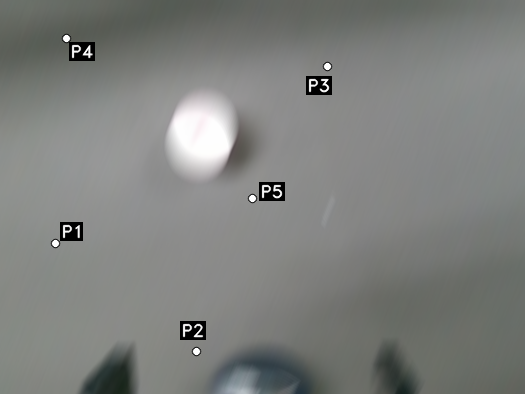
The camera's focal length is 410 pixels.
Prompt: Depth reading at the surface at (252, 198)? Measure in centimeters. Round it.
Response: 58cm.

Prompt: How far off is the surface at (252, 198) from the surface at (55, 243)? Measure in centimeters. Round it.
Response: Around 29cm, point to point.

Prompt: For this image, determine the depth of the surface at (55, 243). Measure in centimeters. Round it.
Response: Around 60cm.

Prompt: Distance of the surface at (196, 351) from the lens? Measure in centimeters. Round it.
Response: 60cm or so.

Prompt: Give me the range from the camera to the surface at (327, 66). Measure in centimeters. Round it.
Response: I'd say 56cm.

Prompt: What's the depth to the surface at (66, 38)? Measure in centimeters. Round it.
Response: The surface at (66, 38) sits about 58cm away.

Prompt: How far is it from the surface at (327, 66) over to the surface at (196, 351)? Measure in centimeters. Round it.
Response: Roughly 45cm in a straight line.

